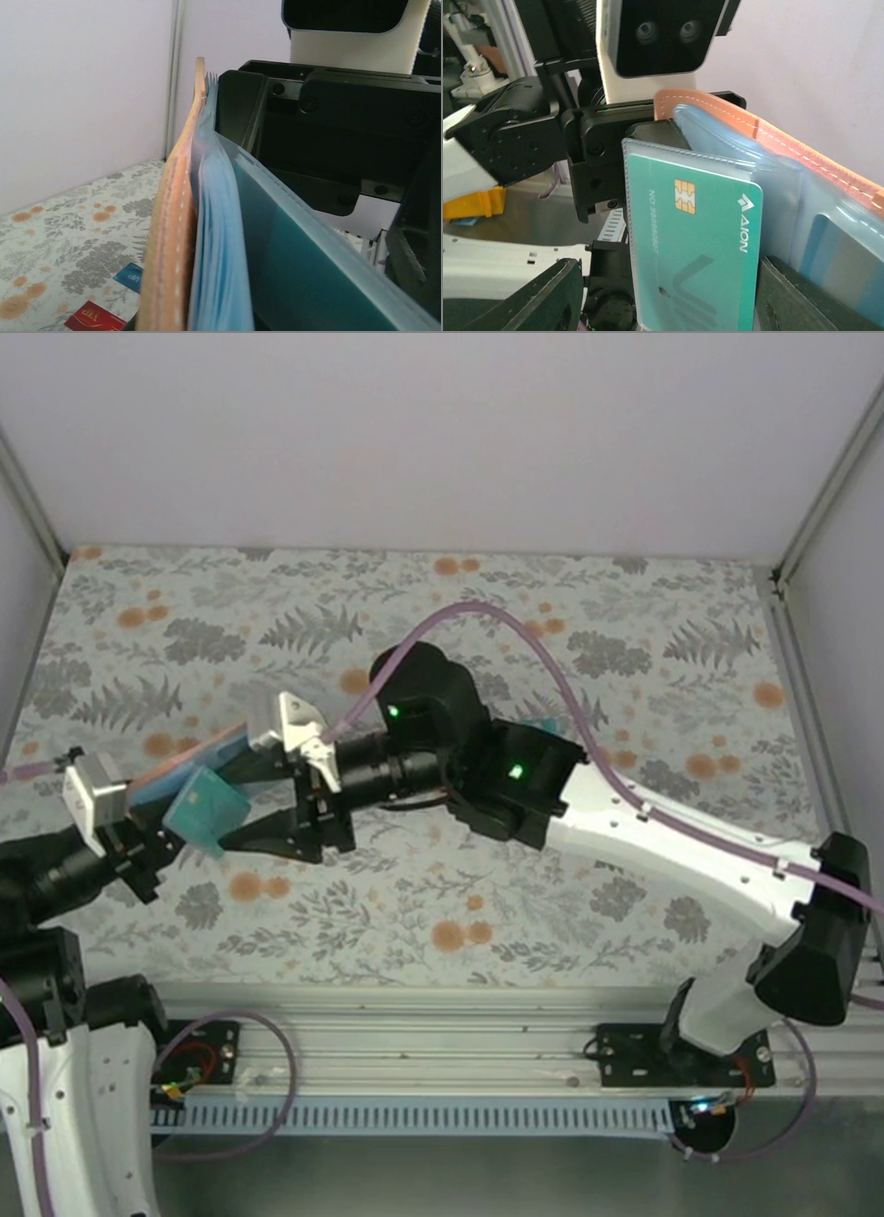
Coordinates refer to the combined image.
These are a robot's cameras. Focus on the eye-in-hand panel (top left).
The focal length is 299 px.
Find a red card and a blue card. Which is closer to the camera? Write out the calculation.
Red card: at (94, 318), depth: about 47.1 cm
Blue card: at (128, 275), depth: about 56.3 cm
Comparison: 47.1 < 56.3
Answer: red card
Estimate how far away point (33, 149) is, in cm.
70.3
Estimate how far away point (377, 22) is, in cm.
11.6
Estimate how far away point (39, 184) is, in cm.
74.4
